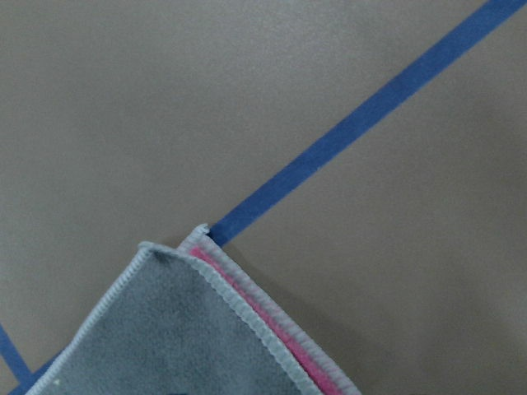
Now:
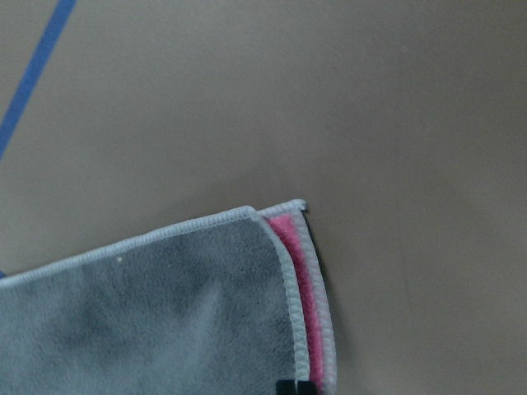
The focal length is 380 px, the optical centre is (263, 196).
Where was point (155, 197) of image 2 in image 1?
out of view
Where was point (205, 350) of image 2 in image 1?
out of view
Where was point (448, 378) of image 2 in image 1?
out of view
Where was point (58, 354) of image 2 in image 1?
out of view
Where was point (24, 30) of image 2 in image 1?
[217, 190]
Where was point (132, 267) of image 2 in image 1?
out of view
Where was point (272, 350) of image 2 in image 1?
out of view
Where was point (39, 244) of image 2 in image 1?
out of view
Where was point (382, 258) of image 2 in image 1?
out of view
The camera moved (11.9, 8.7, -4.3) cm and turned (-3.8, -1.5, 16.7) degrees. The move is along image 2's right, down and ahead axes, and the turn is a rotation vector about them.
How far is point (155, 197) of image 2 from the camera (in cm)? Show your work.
In image 1: out of view, so can't triangulate
Depth by eye ≈ 21.4 cm
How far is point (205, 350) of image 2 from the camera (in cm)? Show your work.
In image 1: out of view, so can't triangulate
Depth by eye ≈ 19.2 cm
